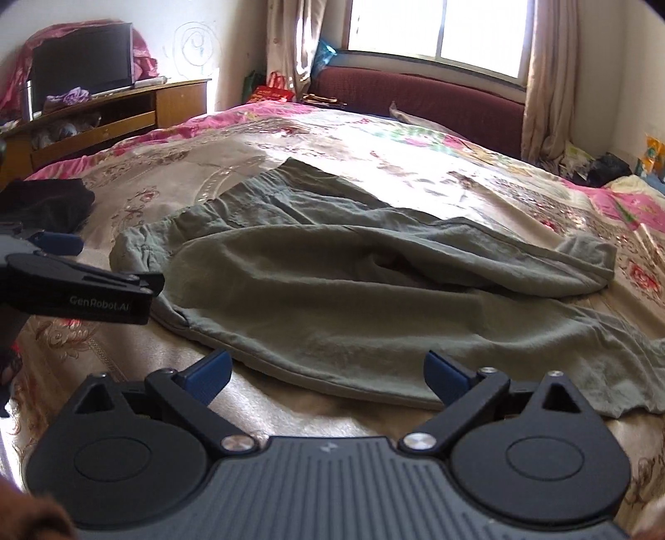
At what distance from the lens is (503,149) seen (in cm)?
175.5

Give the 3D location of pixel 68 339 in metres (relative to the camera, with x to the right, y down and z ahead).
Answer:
(-0.208, 0.049, 0.183)

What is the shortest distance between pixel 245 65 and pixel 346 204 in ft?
8.277

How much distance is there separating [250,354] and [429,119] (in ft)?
7.184

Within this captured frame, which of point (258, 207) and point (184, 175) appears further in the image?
point (184, 175)

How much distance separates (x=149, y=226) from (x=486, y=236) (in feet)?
1.378

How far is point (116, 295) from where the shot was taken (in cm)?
14.8

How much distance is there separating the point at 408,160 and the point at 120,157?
2.297ft

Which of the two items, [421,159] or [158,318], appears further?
[421,159]

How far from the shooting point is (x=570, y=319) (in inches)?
10.80

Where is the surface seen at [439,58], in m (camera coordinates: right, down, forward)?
(0.865, -1.698, 1.832)

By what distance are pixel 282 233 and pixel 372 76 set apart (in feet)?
7.305

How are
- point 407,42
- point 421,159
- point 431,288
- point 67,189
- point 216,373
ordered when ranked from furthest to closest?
point 407,42
point 421,159
point 67,189
point 431,288
point 216,373

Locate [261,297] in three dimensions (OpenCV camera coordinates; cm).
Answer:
(-5.1, 1.4, 24.1)

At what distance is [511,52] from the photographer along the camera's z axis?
62.30 inches

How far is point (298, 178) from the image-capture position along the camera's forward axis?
0.450 metres

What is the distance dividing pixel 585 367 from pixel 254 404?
0.310 m

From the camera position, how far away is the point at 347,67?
2.031 meters

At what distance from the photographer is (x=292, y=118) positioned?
41.08 inches

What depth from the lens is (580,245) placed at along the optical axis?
15.80 inches

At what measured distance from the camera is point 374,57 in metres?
1.946

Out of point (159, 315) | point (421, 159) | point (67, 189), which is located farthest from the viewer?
point (421, 159)

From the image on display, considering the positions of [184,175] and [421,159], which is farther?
[421,159]
